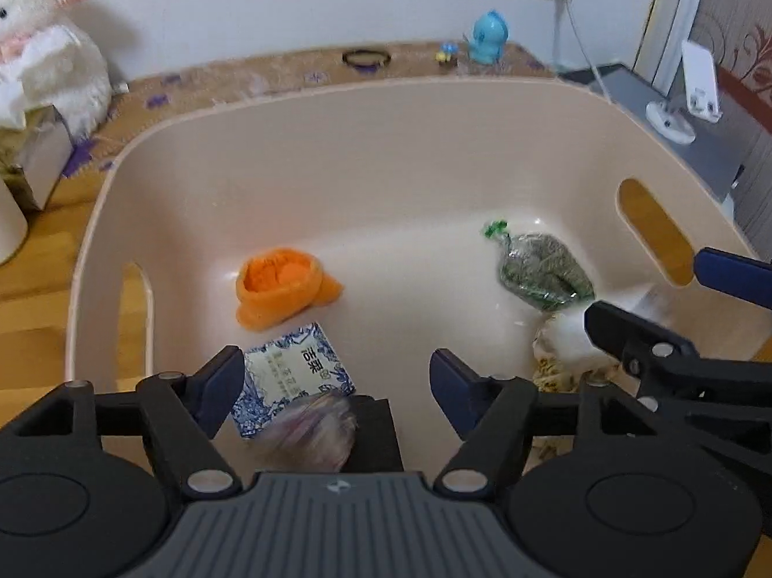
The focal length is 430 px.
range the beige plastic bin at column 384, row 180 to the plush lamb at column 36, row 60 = 0.355m
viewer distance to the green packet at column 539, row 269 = 0.259m
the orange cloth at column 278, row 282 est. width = 0.052m
